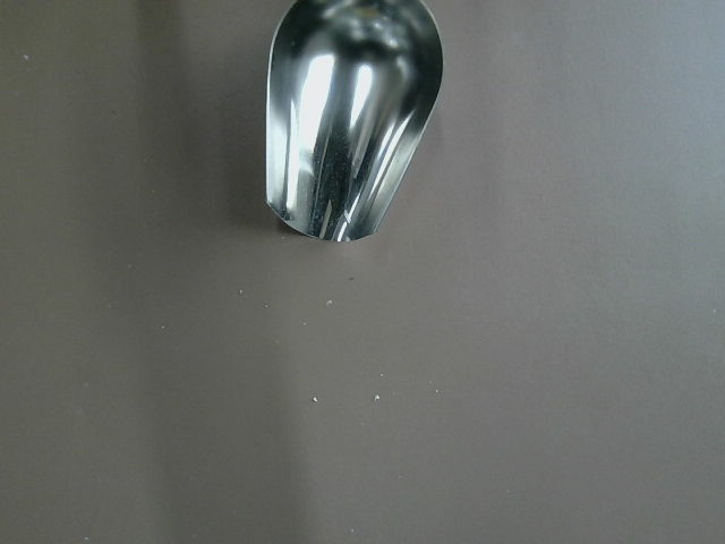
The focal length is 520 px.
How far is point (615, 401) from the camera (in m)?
0.337
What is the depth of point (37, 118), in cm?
33.0
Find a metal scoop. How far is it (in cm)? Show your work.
Pixel: (356, 65)
Opposite edges: (267, 118), (425, 121)
Size in pixels = √((425 − 267)² + (121 − 118)²) = 158 px
Real size ≈ 9.0 cm
Depth = focal length × real size ÷ size in pixels = 520 × 9.0 ÷ 158 = 29.6 cm
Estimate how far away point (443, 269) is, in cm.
33.4
